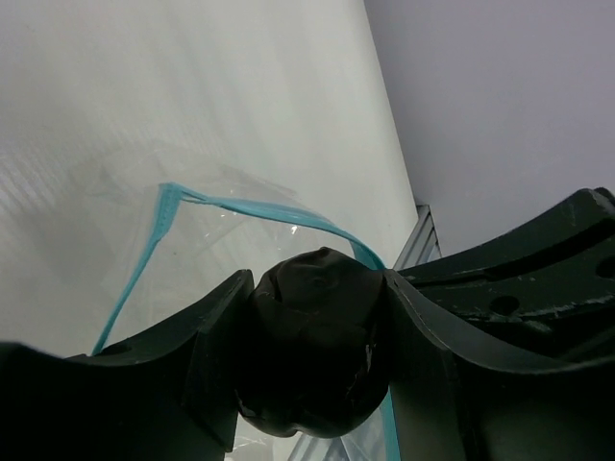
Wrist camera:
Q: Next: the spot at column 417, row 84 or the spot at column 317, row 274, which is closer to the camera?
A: spot at column 317, row 274
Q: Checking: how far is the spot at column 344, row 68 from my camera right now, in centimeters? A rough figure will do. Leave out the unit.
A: 42
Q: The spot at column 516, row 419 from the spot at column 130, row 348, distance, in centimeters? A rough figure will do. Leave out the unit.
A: 7
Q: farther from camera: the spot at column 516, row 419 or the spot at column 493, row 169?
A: spot at column 493, row 169
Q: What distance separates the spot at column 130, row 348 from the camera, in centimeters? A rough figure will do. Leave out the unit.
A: 7
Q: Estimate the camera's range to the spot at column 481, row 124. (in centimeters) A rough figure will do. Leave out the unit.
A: 53
